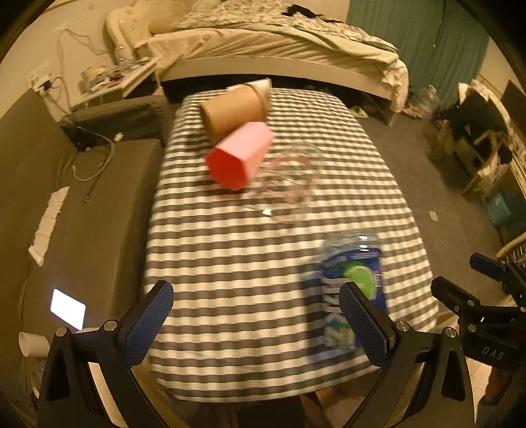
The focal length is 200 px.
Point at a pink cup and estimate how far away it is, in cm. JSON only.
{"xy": [240, 155], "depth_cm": 22.1}
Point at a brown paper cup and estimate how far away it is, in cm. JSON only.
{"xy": [233, 109], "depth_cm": 26.0}
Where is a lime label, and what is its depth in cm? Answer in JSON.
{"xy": [363, 279], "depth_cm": 15.5}
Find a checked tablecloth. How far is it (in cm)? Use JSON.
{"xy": [247, 263], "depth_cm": 22.5}
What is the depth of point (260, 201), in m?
0.26
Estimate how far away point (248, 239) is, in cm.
23.8
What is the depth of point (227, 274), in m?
0.22
